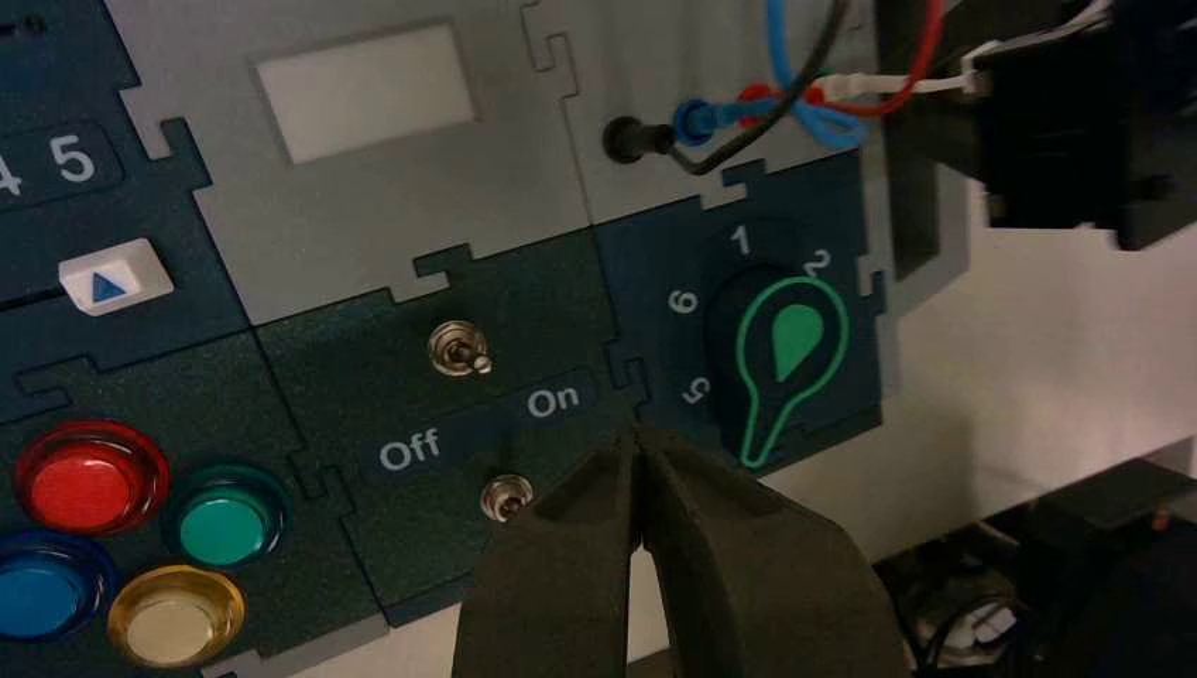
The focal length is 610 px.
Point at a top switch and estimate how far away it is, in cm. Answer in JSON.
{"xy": [460, 349], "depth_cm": 18.1}
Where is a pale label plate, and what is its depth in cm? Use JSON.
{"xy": [366, 88], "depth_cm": 15.8}
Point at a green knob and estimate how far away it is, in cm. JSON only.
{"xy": [777, 346], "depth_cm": 19.3}
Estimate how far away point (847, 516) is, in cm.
37.6
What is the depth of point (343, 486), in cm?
18.2
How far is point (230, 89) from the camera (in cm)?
14.9
